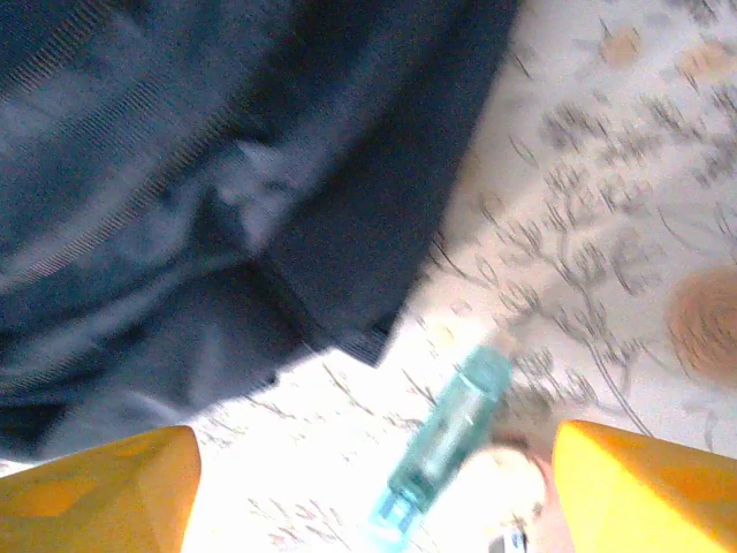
**Question:** With 1 inch more along my pointing direction, would I still be short of the teal pen seen at <443, 438>? Return a boolean.
**Answer:** True

**Question:** What lateral offset separates the teal pen seen at <443, 438> from the gripper's fingertips? Reply in plain English.
**Answer:** 1.0 inches right, approximately.

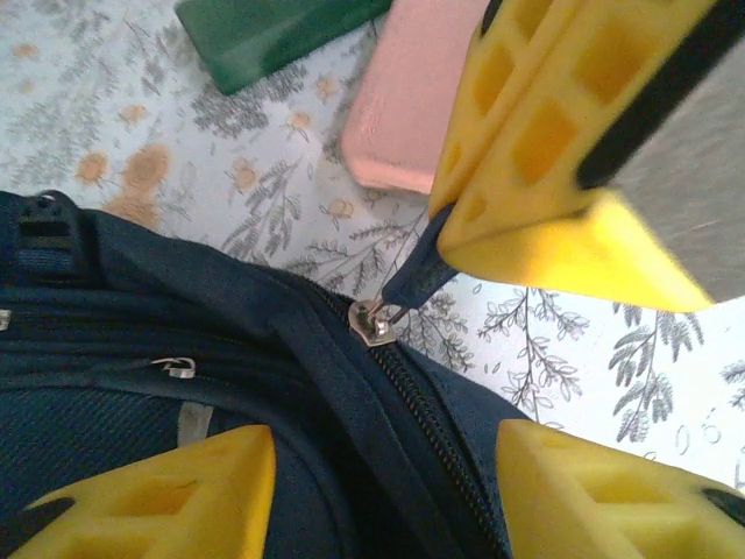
**Question:** With 2 inches more along my pointing direction, would I still be short of the small shiny metal slider seen at <375, 320>? Return a boolean.
**Answer:** False

**Question:** What lateral offset separates the smooth pink case seen at <408, 105> from the gripper's fingertips? Reply in plain English.
**Answer:** 0.5 inches right, approximately.

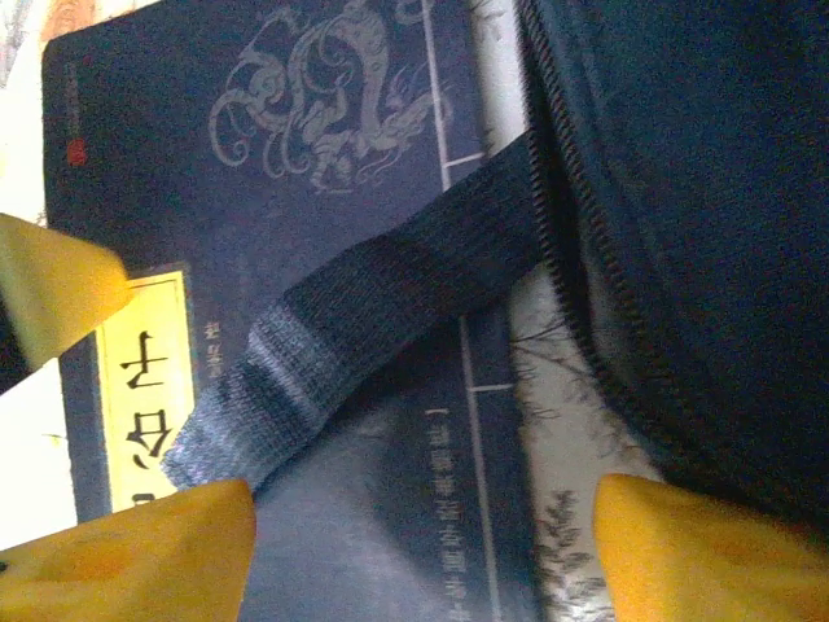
**Question:** With 0.5 inches more along my pointing direction, would I still be short of the bag strap seen at <377, 325>? Return a boolean.
**Answer:** True

**Question:** What lateral offset separates the bag strap seen at <377, 325> from the gripper's fingertips? Reply in plain English.
**Answer:** 0.4 inches left, approximately.

